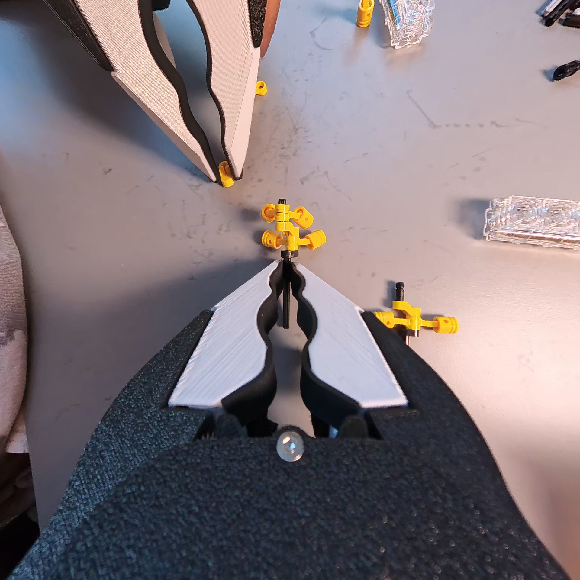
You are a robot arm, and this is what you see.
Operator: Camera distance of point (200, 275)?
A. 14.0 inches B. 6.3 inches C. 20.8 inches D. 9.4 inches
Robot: B. 6.3 inches
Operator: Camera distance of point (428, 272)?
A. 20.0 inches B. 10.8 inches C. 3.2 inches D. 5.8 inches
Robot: D. 5.8 inches
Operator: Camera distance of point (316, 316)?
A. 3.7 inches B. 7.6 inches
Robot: A. 3.7 inches
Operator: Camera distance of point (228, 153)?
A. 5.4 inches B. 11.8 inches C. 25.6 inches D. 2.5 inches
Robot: A. 5.4 inches
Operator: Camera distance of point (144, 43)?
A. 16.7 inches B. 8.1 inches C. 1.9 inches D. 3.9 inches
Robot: D. 3.9 inches
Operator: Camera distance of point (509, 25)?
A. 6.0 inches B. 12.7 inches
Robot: A. 6.0 inches
